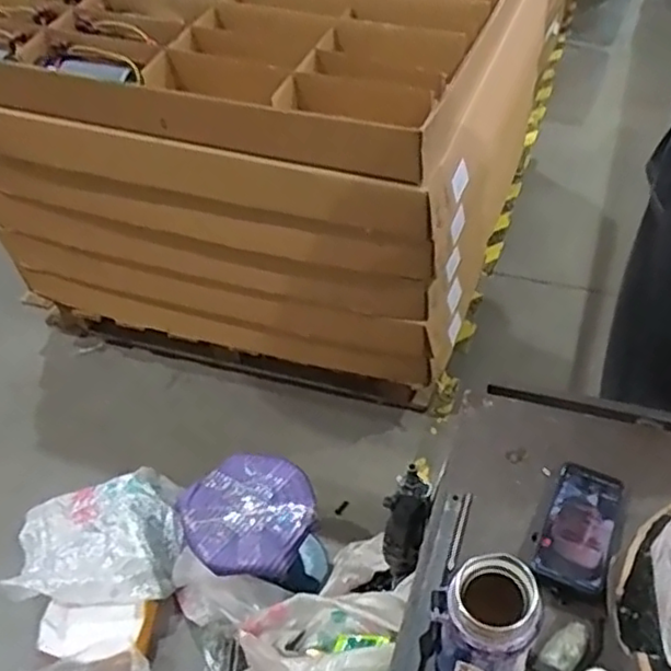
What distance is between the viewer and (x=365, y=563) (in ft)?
4.054

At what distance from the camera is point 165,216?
160.8cm

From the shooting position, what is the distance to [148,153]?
4.957 feet

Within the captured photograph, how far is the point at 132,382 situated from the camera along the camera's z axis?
1.848 metres

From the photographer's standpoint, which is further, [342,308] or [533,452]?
[342,308]

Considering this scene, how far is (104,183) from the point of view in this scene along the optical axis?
160.3 cm

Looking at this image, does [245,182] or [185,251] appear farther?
[185,251]

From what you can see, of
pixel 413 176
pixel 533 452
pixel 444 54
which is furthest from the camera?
pixel 444 54

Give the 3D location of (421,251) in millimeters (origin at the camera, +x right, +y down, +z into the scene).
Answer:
(165, -155, 1338)

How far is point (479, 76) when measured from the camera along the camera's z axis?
4.698 ft

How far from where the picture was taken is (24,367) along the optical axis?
1830 millimetres

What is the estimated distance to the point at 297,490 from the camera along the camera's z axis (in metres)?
1.293

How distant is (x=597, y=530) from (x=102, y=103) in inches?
47.48

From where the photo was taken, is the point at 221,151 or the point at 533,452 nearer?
the point at 533,452

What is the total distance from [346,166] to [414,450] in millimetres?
704

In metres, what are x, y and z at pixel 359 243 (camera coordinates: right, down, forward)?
(0.052, -0.177, 1.414)

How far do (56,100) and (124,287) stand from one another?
447 millimetres

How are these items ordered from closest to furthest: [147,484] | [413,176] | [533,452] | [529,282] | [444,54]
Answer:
1. [533,452]
2. [413,176]
3. [444,54]
4. [147,484]
5. [529,282]

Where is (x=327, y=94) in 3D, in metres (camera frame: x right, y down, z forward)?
(-0.008, -0.418, 1.288)

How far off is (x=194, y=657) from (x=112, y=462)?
586 millimetres

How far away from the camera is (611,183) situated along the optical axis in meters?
2.355

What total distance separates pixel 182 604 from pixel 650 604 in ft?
3.146

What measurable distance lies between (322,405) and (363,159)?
0.744 m
